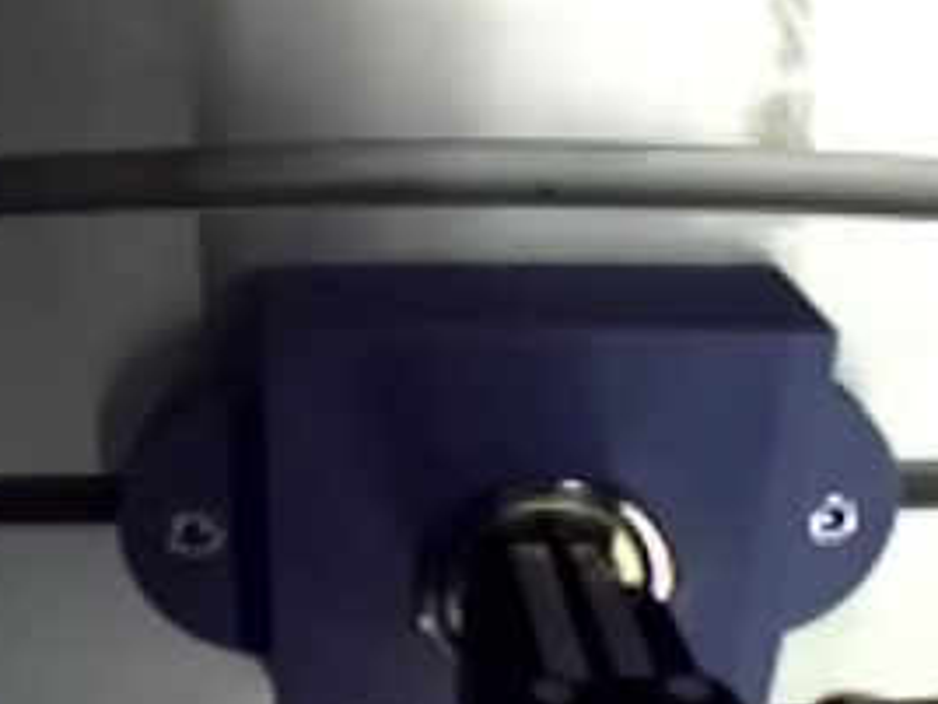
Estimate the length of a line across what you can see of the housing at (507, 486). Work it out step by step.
Physical size: about 11.7 cm
Edge pixels: (116, 519), (891, 455)
Size in the image = sqrt((891 - 116)^2 + (519 - 455)^2) = 778 px
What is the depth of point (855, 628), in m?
0.22
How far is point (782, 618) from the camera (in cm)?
18.5
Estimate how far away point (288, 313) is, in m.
0.17
